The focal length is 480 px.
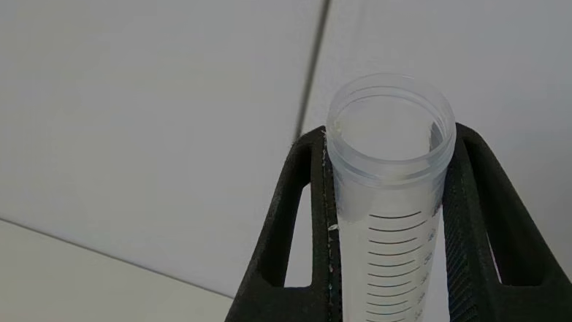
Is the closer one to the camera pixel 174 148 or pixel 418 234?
pixel 418 234

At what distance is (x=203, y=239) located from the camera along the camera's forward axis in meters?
0.401

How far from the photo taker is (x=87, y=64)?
0.320 meters

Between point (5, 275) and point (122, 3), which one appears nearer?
point (122, 3)

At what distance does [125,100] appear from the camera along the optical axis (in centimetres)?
32.8

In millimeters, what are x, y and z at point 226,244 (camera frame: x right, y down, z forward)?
(-47, 68, 396)

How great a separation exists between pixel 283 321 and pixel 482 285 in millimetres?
45

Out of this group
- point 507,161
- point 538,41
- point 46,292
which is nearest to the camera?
point 538,41

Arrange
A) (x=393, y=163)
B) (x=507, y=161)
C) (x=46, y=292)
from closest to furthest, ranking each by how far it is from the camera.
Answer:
(x=393, y=163), (x=507, y=161), (x=46, y=292)

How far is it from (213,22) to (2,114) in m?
0.204

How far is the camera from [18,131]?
0.385 m

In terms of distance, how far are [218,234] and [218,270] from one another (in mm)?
50

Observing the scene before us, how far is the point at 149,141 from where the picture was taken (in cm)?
34.6

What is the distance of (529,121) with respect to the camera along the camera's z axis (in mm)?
243

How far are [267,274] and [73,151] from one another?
0.305 m

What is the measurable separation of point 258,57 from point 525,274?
19.9 cm

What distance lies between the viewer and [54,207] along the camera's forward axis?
0.438 metres

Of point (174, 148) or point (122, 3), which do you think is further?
point (174, 148)

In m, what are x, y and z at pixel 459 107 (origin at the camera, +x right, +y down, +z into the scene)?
(0.096, -0.029, 0.251)

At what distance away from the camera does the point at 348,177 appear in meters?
0.147

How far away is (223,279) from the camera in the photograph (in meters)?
0.430

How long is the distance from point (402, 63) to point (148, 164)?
0.206m

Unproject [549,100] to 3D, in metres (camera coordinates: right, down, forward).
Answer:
(0.137, -0.032, 0.232)
